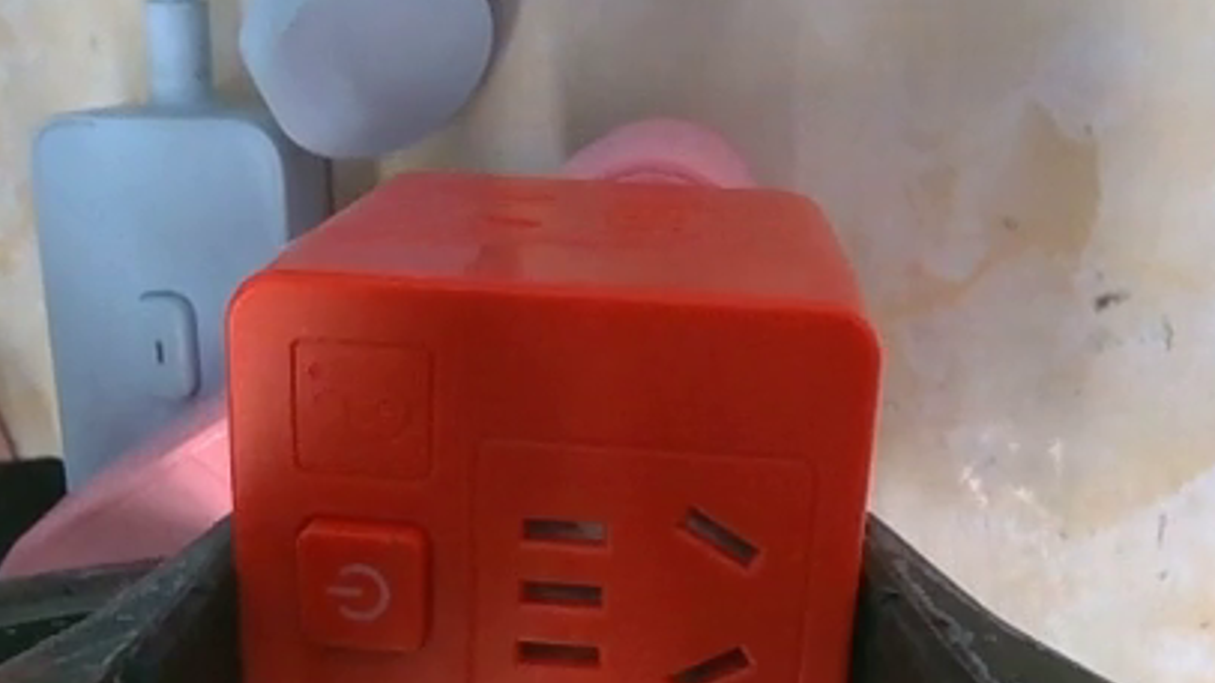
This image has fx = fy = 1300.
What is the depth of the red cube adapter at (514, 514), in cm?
11.9
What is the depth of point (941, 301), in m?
0.190
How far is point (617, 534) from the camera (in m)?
0.118
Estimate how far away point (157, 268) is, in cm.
21.2
